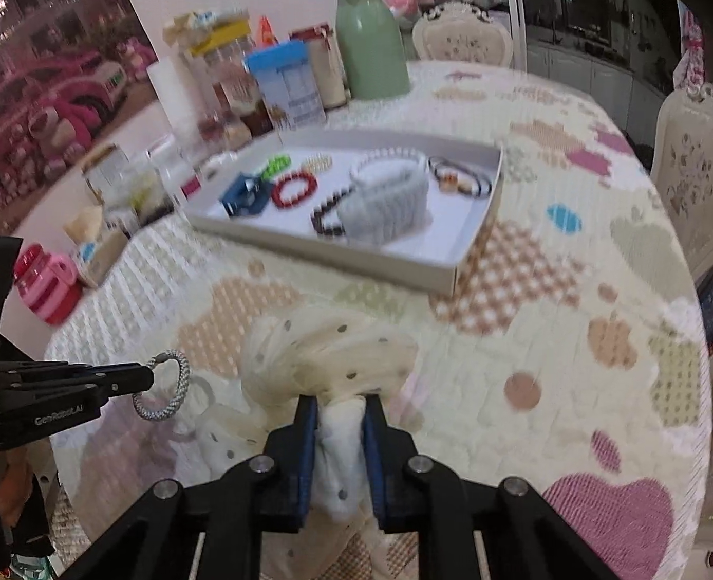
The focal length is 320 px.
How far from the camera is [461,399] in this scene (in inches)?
6.99

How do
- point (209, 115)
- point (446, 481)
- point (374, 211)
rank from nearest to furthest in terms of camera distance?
point (446, 481) → point (374, 211) → point (209, 115)

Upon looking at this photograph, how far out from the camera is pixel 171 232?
362mm

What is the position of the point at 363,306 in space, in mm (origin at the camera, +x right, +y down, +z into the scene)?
(5, 12, 236)

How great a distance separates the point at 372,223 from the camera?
9.88 inches

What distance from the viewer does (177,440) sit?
0.187 meters

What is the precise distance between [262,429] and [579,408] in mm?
189

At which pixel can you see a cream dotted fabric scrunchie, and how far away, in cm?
[329, 357], 11.1 cm

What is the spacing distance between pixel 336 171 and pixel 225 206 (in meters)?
0.142

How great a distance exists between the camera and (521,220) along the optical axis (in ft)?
0.881

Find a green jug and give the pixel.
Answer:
[372, 48]

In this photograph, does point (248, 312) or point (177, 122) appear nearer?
point (248, 312)

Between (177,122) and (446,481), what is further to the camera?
(177,122)

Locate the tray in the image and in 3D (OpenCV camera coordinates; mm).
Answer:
(443, 243), at (75, -41, 262)

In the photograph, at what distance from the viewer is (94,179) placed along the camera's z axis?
355 millimetres

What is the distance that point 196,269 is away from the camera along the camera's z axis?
1.019ft

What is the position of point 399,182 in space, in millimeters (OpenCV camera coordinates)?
(37, -90, 251)

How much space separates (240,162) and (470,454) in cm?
44.3

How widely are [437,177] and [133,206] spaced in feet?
1.499

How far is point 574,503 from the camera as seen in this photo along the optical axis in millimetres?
118
